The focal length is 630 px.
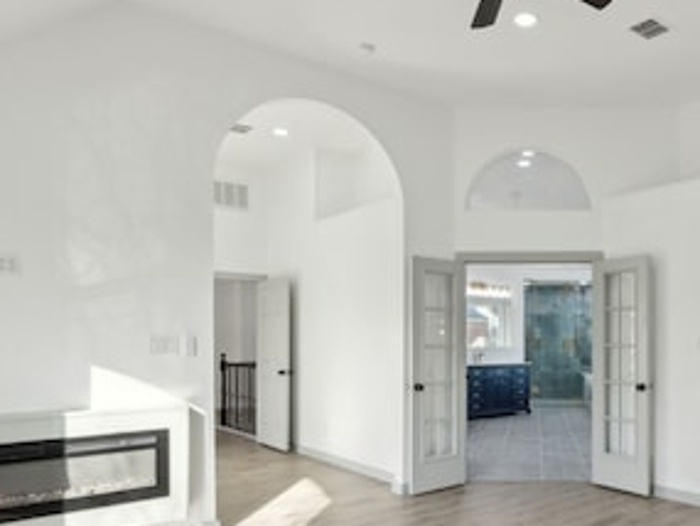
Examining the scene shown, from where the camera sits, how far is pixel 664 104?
5496 millimetres

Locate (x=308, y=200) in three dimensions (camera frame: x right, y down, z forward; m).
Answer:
(-0.36, -0.68, 7.67)

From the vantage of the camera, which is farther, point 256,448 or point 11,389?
point 256,448

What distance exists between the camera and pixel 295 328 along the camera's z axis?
780 cm

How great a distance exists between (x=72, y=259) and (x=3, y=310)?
0.45m

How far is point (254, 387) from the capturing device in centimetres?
967

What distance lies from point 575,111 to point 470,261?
1.73 m

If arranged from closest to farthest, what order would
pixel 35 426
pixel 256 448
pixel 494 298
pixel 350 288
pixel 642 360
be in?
pixel 35 426, pixel 642 360, pixel 350 288, pixel 256 448, pixel 494 298

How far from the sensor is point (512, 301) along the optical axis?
38.2ft

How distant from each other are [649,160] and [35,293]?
484 centimetres

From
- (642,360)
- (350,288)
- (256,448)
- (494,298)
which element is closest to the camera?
(642,360)

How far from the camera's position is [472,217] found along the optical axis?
585cm

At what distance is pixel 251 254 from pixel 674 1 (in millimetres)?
6101

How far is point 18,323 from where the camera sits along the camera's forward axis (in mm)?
4289

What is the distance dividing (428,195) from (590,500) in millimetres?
3064

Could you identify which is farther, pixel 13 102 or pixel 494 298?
pixel 494 298

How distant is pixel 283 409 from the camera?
7.82 m

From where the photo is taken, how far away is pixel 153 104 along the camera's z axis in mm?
4764

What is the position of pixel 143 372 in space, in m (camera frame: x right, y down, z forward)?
(-1.25, 0.74, 4.53)

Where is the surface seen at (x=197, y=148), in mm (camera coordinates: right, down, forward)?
(-938, -747, 4846)

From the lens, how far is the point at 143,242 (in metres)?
4.64

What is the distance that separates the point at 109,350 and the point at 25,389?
1.53ft

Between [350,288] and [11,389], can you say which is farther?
[350,288]
